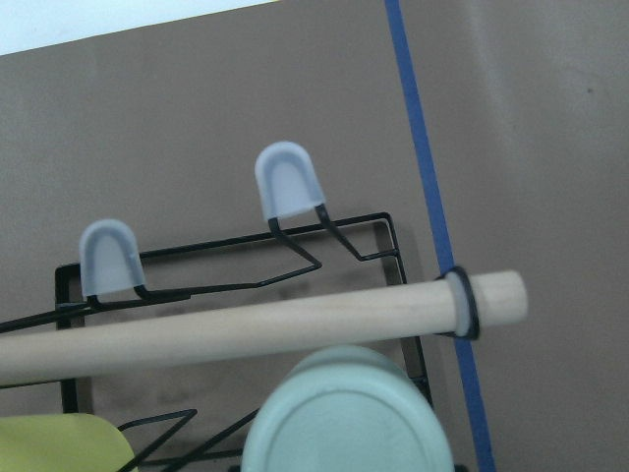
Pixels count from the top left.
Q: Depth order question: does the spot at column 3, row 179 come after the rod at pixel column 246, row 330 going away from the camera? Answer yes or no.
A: Yes
